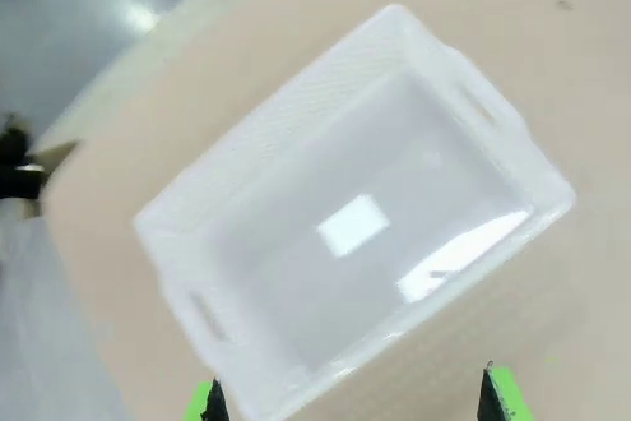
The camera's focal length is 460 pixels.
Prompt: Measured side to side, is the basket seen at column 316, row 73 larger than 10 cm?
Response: yes

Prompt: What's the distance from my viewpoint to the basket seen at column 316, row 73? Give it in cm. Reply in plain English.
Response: The basket seen at column 316, row 73 sits 35.1 cm from the camera.

